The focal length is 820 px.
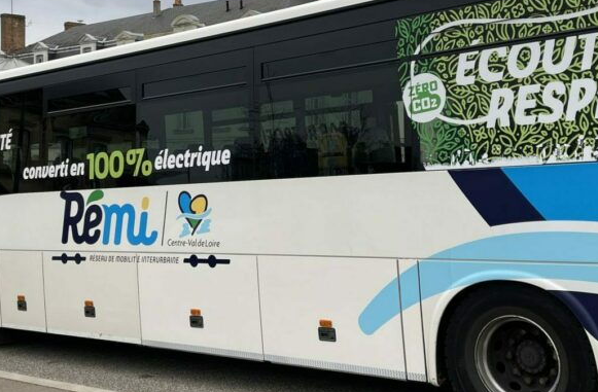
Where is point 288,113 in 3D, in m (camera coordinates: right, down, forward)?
(-0.08, -0.67, 6.65)

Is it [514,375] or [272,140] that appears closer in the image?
[514,375]

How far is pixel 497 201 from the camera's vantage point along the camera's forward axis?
5.49 m

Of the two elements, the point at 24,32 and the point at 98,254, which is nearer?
the point at 98,254

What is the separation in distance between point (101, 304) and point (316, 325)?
9.14 ft

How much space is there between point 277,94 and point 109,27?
180ft

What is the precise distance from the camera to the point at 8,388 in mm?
7634

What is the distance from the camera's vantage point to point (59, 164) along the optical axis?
8.70 metres

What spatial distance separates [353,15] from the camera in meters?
6.28

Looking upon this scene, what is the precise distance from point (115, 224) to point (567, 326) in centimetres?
462

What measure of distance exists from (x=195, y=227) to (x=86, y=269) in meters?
1.68

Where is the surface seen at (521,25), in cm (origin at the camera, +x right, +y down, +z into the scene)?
(149, -114, 541)

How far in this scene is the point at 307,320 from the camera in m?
6.64

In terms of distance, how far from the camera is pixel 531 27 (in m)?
5.37

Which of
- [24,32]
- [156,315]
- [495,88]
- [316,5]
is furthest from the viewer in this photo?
[24,32]

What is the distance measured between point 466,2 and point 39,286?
18.8 ft

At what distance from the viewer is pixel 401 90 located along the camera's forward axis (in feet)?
19.6

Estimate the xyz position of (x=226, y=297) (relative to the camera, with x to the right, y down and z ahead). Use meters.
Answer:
(-0.62, 0.88, 7.22)

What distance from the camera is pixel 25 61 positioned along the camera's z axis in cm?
5811

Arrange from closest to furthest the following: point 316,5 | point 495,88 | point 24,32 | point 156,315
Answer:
point 495,88, point 316,5, point 156,315, point 24,32

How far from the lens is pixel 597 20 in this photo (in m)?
5.08

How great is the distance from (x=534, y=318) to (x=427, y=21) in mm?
2218

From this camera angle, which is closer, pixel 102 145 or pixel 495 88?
pixel 495 88
